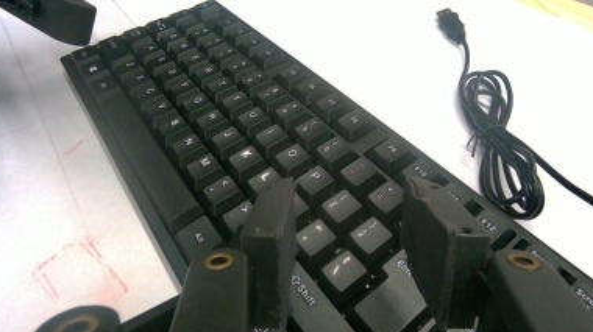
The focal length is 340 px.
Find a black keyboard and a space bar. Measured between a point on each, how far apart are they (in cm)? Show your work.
Black keyboard: pixel (219, 119), depth: about 18.9 cm
Space bar: pixel (178, 208), depth: about 15.6 cm
Offset across the image: about 4.8 cm
Depth offset = 18.9 - 15.6 = 3.3 cm
Straight-line distance = sqrt(offset across the image^2 + depth offset^2) = sqrt(4.8^2 + 3.3^2) = 5.8 cm
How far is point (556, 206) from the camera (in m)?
0.173
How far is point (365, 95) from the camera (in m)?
0.232
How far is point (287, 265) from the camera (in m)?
0.082
